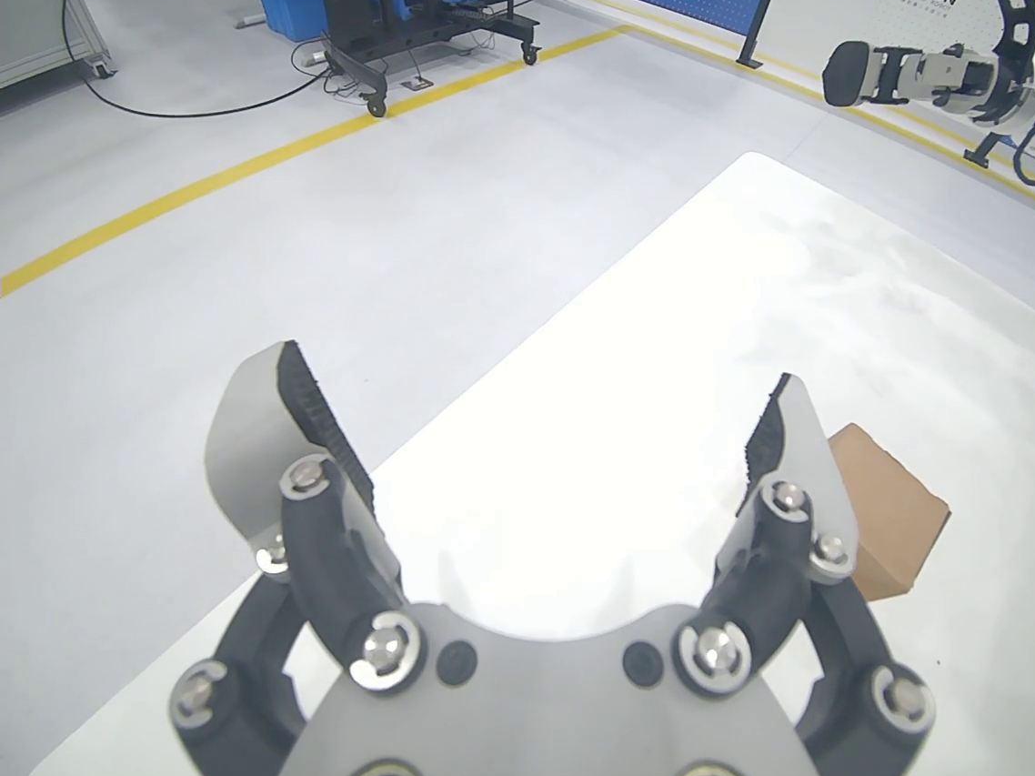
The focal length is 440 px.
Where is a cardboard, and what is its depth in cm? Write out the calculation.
Location: (903, 518)
Edge pixels: (884, 450), (909, 590)
Apparent size = sqrt((909 - 884)^2 + (590 - 450)^2) = 142 px
Actual size ≈ 8.9 cm
Depth = focal length * actual size / apparent size = 440 * 8.9 / 142 = 27.6 cm
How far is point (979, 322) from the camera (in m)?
0.530
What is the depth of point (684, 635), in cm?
5.7
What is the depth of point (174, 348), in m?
1.058
